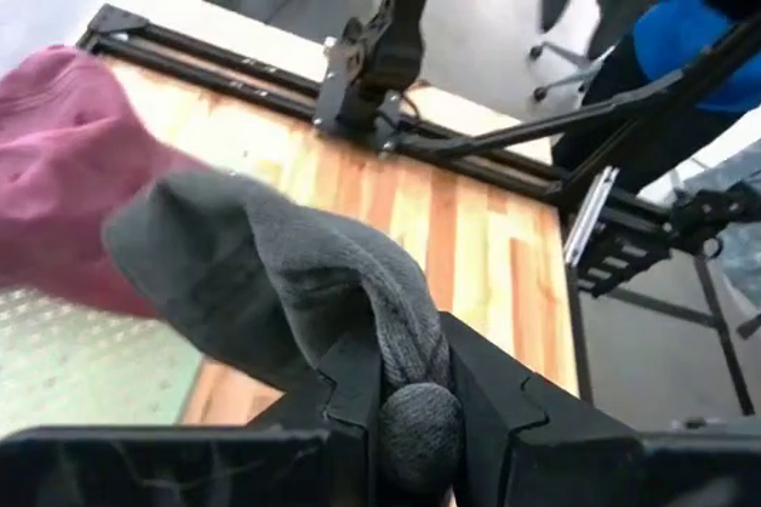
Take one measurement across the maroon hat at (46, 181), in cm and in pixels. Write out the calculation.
Actual size: about 17.0 cm
Opposite edges: (35, 288), (61, 48)
Apparent size = sqrt((61 - 35)^2 + (288 - 48)^2) = 241 px
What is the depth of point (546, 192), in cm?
74.9
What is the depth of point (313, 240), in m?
0.107
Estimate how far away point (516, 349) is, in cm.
60.5
